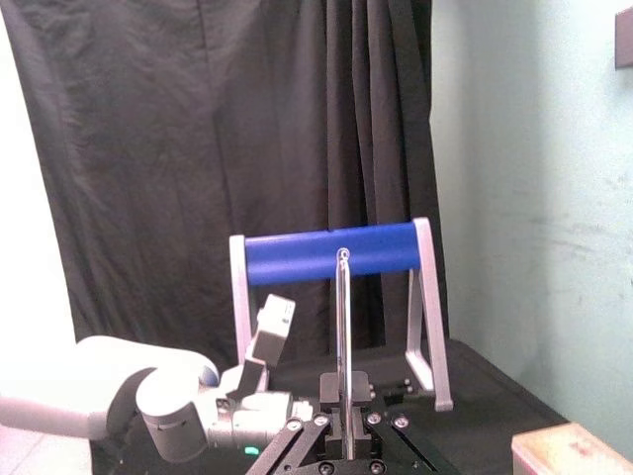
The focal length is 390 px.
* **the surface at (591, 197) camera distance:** 76 cm.
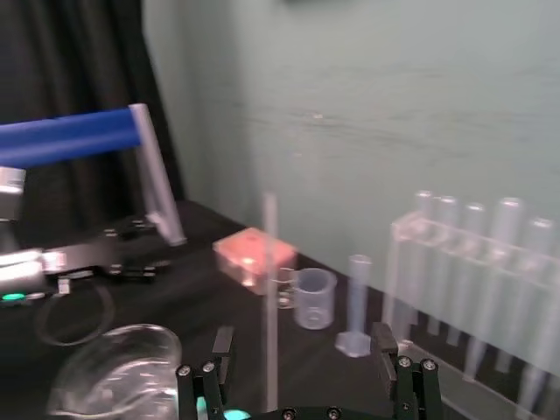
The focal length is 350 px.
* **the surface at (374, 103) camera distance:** 73 cm.
